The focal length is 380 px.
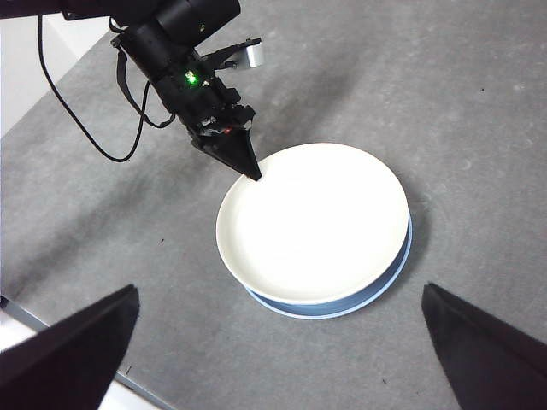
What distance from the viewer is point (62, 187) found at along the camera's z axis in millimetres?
614

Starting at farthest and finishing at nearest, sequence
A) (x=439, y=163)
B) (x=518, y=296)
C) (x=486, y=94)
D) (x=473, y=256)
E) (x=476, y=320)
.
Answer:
(x=486, y=94) > (x=439, y=163) > (x=473, y=256) > (x=518, y=296) > (x=476, y=320)

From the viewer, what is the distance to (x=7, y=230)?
1.950 feet

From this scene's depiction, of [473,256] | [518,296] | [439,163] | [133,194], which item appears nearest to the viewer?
[518,296]

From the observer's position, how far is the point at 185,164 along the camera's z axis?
1.858 ft

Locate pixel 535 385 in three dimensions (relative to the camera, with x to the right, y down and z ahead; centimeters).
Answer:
(5.0, 3.5, 7.5)

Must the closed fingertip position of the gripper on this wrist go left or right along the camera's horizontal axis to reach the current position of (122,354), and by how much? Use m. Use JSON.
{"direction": "left", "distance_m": 0.047}

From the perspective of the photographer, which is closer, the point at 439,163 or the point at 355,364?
the point at 355,364

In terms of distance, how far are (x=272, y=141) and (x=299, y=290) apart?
0.242 meters

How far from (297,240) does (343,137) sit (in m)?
0.175

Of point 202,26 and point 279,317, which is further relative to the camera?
point 279,317

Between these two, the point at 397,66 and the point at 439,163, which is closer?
the point at 439,163

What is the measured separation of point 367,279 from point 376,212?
0.078 metres

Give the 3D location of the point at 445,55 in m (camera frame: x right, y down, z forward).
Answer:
(0.234, -0.210, 0.548)

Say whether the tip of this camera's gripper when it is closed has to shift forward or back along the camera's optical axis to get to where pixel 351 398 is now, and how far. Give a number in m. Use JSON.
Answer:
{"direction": "forward", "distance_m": 0.225}

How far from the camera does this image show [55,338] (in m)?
0.088

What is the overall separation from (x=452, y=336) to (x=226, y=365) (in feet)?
1.096

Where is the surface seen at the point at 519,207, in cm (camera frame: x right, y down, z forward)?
(24.7, 0.4, 40.2)

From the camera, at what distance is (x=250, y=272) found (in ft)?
1.329

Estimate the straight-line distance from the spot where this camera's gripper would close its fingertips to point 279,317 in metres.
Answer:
0.297

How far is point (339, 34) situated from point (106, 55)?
1.616 feet

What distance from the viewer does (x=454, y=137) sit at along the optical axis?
1.541 ft

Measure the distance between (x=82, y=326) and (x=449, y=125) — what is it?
484mm

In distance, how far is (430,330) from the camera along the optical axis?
0.383 feet

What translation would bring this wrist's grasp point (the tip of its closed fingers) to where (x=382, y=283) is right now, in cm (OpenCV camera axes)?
(9.7, 4.7, 24.8)

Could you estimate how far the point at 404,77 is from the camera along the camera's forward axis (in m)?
0.547

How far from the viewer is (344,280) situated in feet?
1.243
